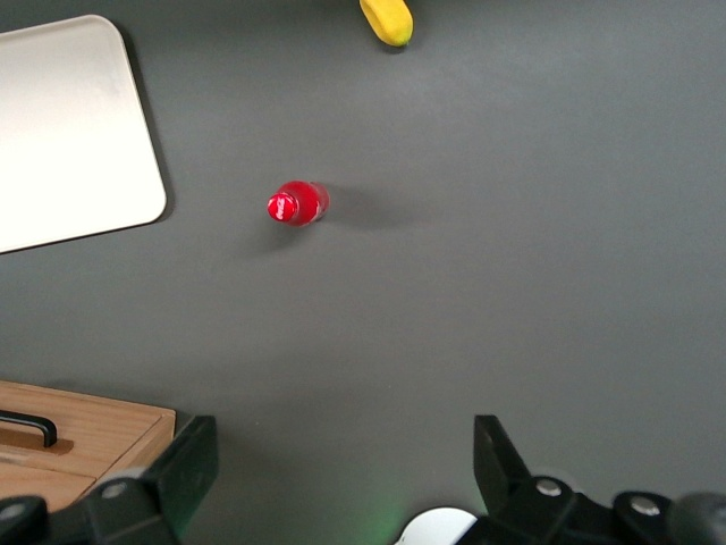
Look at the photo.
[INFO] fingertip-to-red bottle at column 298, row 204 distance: 319 millimetres
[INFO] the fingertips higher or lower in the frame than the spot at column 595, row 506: higher
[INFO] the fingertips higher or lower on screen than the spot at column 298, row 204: lower
